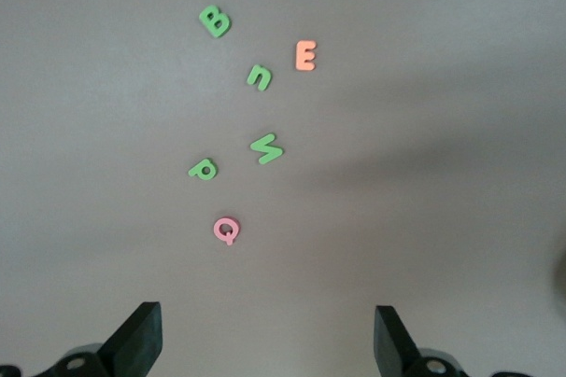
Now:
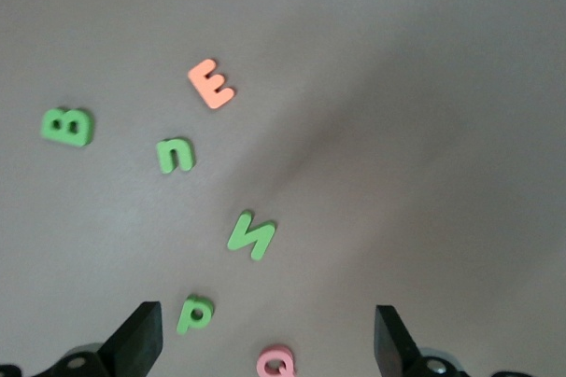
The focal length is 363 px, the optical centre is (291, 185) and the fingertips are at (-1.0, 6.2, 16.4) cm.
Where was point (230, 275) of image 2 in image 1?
[239, 162]
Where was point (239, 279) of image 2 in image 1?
[242, 167]
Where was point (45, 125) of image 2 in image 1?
[204, 12]
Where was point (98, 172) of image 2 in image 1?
[211, 56]
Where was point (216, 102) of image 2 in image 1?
[301, 66]
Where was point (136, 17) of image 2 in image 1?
out of view
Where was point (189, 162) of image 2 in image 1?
[264, 87]
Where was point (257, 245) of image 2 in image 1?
[266, 155]
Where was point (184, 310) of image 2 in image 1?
[201, 163]
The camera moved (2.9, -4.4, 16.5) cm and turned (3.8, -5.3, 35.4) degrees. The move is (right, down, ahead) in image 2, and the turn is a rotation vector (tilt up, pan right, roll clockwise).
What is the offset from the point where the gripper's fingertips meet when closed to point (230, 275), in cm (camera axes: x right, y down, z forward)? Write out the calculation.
Same point in image 1: (239, 162)
Lens distortion: small
Corrected for the turn = (239, 162) rotated by (-3.8, 5.3, -35.4) degrees = (274, 209)
Parallax in y = 209 - 275 = -66 px
Pixels from centre = 209 - 185 = 24 px
Depth = (focal length × move down - pixels from centre × move ahead) / parallax = (363 × (-4.4) - 24 × 16.5) / (-66) = (-1597.2 - 396) / (-66) = -1993.2 / (-66) = 30.2 cm
Right of the camera = (x - centre x) × depth / focal length = (230 - 291) × 30.2 / 363 = -5.1 cm
Down from the camera = (y - centre y) × depth / focal length = (275 - 185) × 30.2 / 363 = 7.5 cm
Offset = (right, down, depth) - fingertips = (-5.1, 7.5, 30.2) - (-1.0, 6.2, 16.4) = (-4.1, 1.3, 13.8) cm
Would closing now pinch that exact spot? no
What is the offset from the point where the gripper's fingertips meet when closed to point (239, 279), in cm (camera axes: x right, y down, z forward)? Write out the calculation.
Same point in image 1: (242, 167)
Lens distortion: small
Corrected for the turn = (242, 167) rotated by (-3.8, 5.3, -35.4) degrees = (280, 211)
Parallax in y = 211 - 279 = -68 px
Pixels from centre = 211 - 185 = 26 px
Depth = (focal length × move down - pixels from centre × move ahead) / parallax = (363 × (-4.4) - 26 × 16.5) / (-68) = (-1597.2 - 429) / (-68) = -2026.2 / (-68) = 29.8 cm
Right of the camera = (x - centre x) × depth / focal length = (239 - 291) × 29.8 / 363 = -4.3 cm
Down from the camera = (y - centre y) × depth / focal length = (279 - 185) × 29.8 / 363 = 7.7 cm
Offset = (right, down, depth) - fingertips = (-4.3, 7.7, 29.8) - (-1.0, 6.2, 16.4) = (-3.3, 1.5, 13.4) cm
Would closing now pinch that exact spot? no
